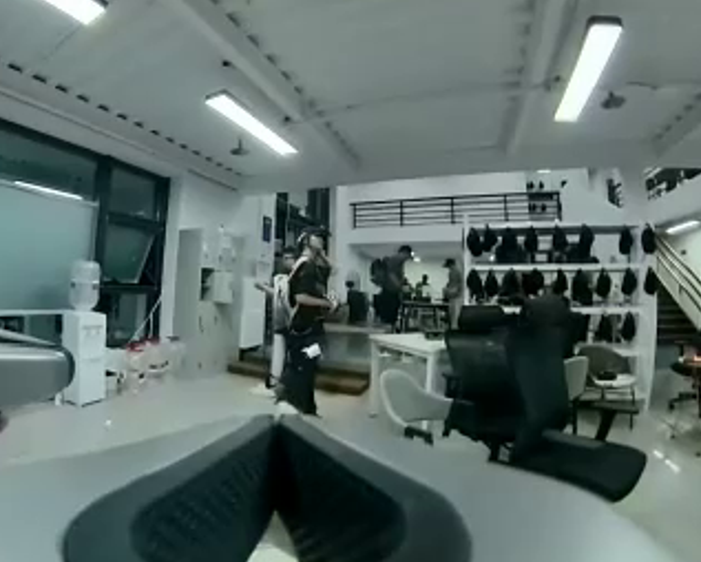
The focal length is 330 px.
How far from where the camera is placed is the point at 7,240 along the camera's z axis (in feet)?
6.536

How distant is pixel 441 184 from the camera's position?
5.769 m

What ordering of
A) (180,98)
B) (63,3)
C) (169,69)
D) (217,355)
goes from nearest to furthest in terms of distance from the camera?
(63,3) < (169,69) < (180,98) < (217,355)

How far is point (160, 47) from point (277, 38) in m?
0.869

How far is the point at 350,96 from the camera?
106.62 inches

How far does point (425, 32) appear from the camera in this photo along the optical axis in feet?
6.229

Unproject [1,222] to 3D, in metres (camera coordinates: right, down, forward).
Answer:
(-3.056, -0.479, 1.919)

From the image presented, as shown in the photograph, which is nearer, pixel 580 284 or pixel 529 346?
pixel 529 346

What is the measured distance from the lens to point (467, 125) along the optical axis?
127.47 inches

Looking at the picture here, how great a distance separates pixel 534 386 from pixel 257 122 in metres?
2.539

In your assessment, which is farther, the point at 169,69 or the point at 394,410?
the point at 169,69

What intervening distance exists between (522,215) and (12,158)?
7607mm

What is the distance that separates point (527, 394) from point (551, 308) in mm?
435

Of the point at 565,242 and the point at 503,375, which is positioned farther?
the point at 565,242

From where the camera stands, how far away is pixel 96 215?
290.5 cm

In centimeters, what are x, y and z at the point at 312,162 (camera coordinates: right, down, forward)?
(-47.7, -160.9, 433.1)

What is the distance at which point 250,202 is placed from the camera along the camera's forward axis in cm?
513.0

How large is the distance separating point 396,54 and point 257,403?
326.2 cm

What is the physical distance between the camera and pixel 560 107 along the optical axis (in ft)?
6.982

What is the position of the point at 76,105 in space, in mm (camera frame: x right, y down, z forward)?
(-2525, -1667, 2201)

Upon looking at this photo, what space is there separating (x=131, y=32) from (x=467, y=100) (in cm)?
279.6

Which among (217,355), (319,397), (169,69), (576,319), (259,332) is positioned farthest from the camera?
(259,332)

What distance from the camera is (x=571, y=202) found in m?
5.833
